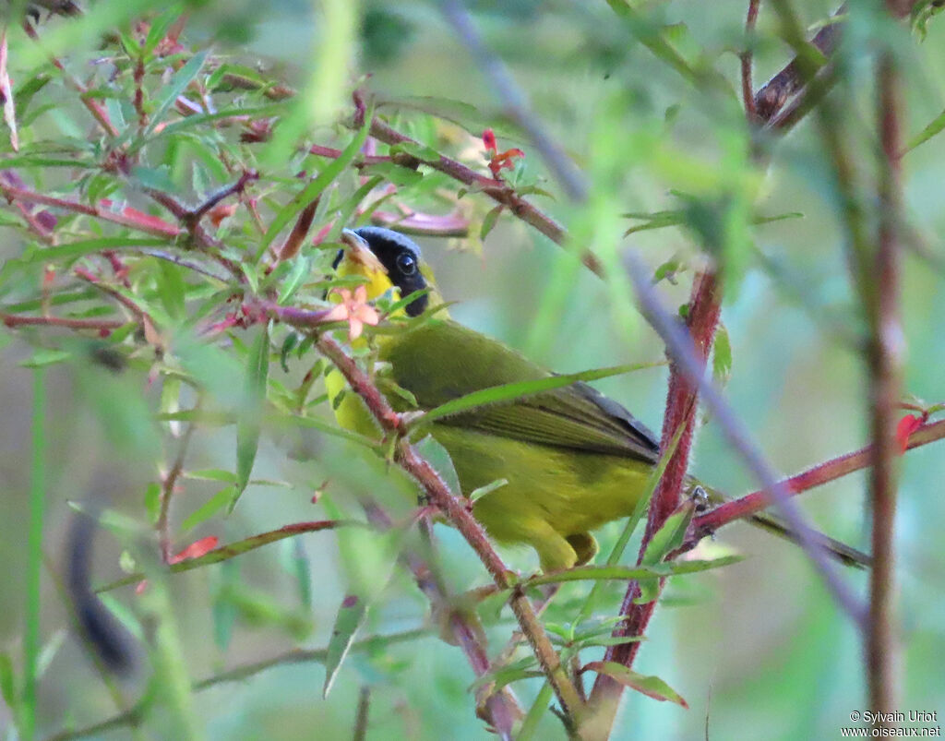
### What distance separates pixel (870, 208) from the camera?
27 centimeters

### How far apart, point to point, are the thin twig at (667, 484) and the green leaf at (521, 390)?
6 centimeters

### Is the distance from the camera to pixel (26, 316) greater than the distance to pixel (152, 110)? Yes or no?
Yes

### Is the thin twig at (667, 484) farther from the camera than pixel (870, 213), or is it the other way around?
The thin twig at (667, 484)

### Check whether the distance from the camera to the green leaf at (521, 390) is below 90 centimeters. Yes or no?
Yes

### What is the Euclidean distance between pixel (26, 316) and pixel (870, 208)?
24 centimeters

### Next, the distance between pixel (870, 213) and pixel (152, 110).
17 centimeters

